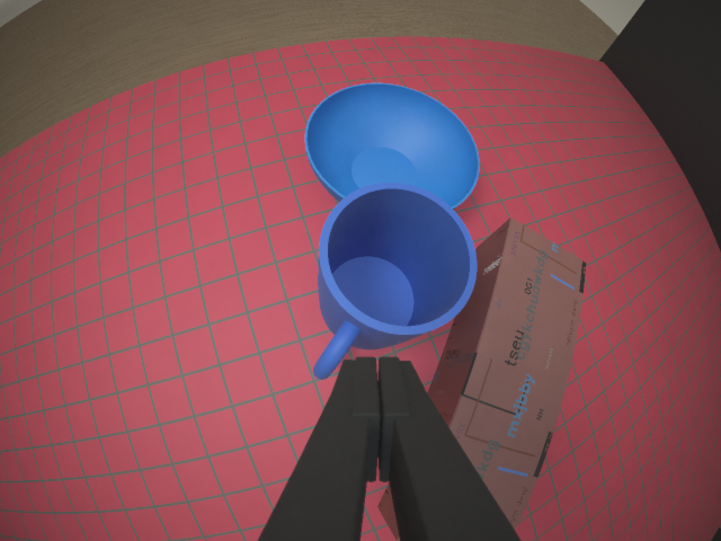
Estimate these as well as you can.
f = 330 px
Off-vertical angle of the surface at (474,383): 90 degrees
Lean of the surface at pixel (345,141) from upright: 55 degrees
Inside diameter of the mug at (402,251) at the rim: 71 mm
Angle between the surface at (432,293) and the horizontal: 89 degrees
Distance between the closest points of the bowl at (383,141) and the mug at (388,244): 6 mm
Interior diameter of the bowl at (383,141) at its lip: 137 mm
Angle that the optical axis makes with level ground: 69 degrees
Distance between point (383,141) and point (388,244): 118 mm
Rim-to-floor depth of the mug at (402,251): 93 mm
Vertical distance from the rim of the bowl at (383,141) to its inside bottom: 45 mm
